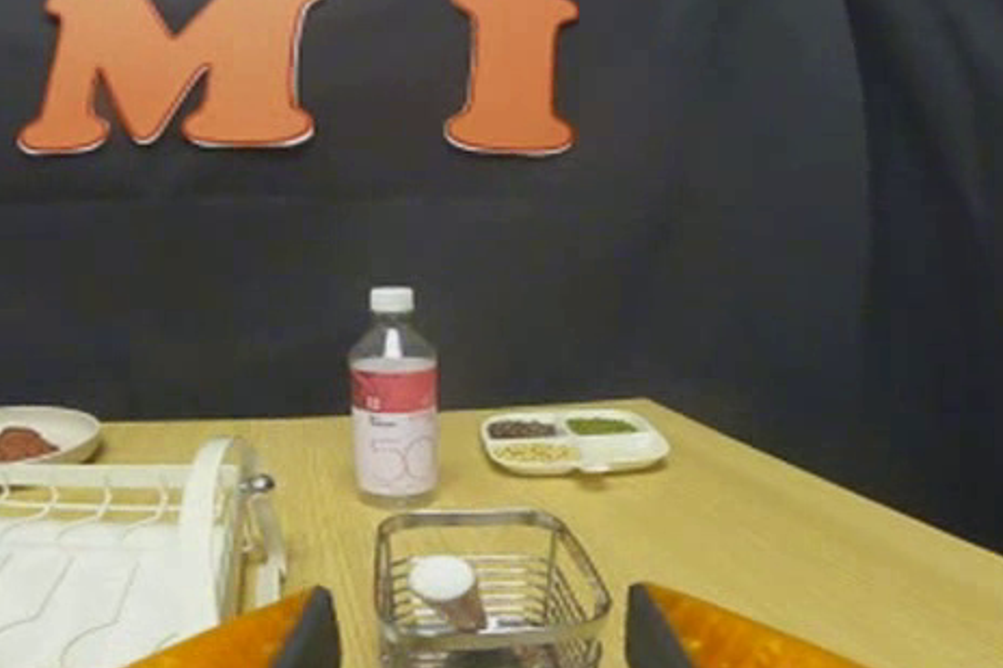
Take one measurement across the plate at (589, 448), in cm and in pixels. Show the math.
Actual size: about 16.6 cm
Edges: (483, 441), (666, 441)
Size in the image = 666 - 483 = 183 px
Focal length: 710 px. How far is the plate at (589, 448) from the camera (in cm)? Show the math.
Depth = focal length * actual size / size in the image = 710 * 16.6 / 183 = 64.4 cm
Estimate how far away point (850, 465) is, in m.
0.890
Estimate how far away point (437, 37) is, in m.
0.737
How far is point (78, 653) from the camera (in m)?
0.258
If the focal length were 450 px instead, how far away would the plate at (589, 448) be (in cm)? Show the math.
Depth = focal length * actual size / size in the image = 450 * 16.6 / 183 = 40.8 cm
